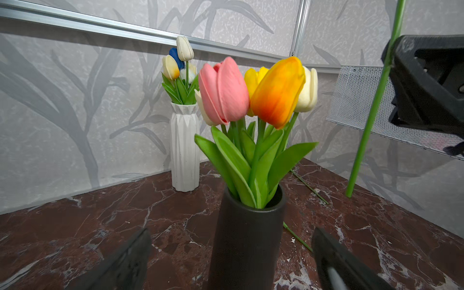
| the white ribbed vase located at (184, 119) compared to the yellow tulip located at (274, 99), nearer | yellow tulip |
| distance the white ribbed vase located at (184, 119) to the green stem located at (394, 37) (mm) | 372 |
| the black vase located at (249, 228) depth from viewpoint (mm) | 159 |
| the green stem located at (394, 37) z-depth (mm) | 127 |
